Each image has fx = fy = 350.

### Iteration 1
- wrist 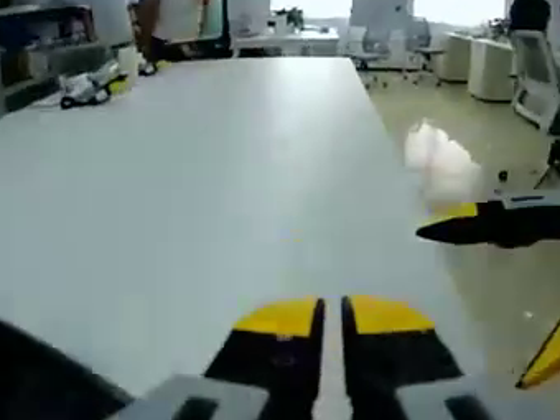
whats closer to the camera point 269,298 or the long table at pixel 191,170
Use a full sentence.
For point 269,298 versus the long table at pixel 191,170, closer to the camera is point 269,298.

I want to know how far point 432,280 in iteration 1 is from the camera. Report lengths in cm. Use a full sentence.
The camera depth at point 432,280 in iteration 1 is 28.0cm.


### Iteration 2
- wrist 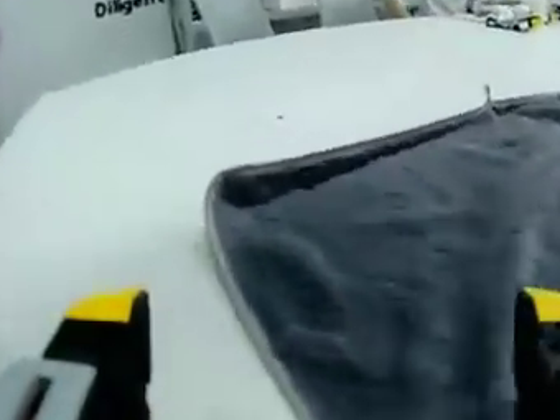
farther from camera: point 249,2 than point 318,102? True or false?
True.

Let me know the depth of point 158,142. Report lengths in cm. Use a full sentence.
Point 158,142 lies at roughly 44.0cm from the camera.

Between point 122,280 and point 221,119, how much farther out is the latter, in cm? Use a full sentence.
How much farther point 221,119 is than point 122,280 from the camera: 22.6cm.

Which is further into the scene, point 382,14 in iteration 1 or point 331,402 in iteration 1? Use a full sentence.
Ranking point 382,14 in iteration 1 and point 331,402 in iteration 1 by depth, the farther comes out as point 382,14 in iteration 1.

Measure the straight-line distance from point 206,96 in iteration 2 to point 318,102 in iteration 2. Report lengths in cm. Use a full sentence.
The 3D distance between point 206,96 in iteration 2 and point 318,102 in iteration 2 comes to 20.5cm.


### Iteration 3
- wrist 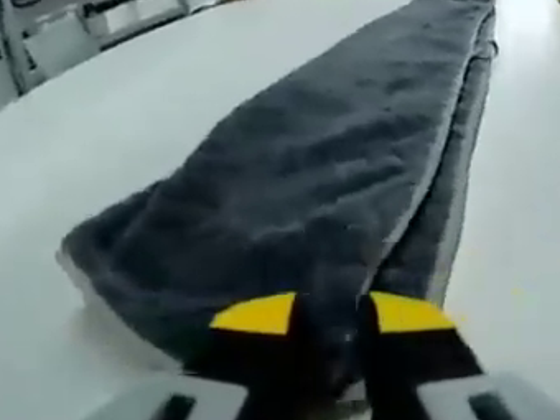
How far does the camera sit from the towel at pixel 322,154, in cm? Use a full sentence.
Relative to the camera, the towel at pixel 322,154 sits at a depth of 19.9cm.

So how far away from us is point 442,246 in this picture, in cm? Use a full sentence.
The estimated depth of point 442,246 from the camera is 14.5cm.

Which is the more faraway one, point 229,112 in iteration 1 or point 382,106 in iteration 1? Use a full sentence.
Out of point 229,112 in iteration 1 and point 382,106 in iteration 1, the one further from the camera is point 382,106 in iteration 1.

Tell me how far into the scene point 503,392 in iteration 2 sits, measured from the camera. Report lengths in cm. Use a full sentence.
Seen from the camera, point 503,392 in iteration 2 lies at a depth of 13.1cm.

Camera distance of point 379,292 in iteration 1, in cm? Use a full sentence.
The z-distance from the camera to point 379,292 in iteration 1 is 27.9cm.

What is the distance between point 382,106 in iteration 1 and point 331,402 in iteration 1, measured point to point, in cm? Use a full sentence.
The actual distance between point 382,106 in iteration 1 and point 331,402 in iteration 1 is close to 388.1cm.

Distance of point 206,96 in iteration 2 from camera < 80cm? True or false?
True.

